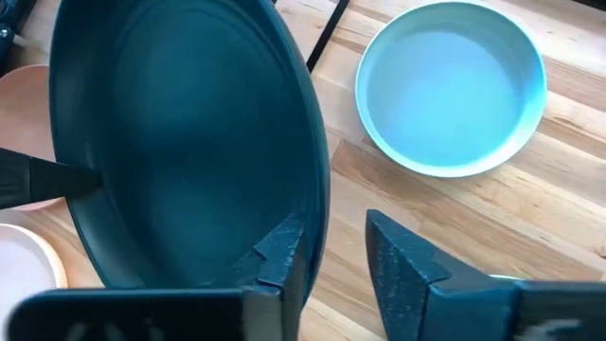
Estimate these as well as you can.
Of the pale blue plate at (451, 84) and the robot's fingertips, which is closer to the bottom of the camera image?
the robot's fingertips
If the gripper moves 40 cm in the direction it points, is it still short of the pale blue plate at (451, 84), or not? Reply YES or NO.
NO
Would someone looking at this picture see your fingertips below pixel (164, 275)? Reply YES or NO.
NO
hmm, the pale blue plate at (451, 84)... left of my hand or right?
right
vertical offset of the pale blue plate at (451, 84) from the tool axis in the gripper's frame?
up: 2.6 cm
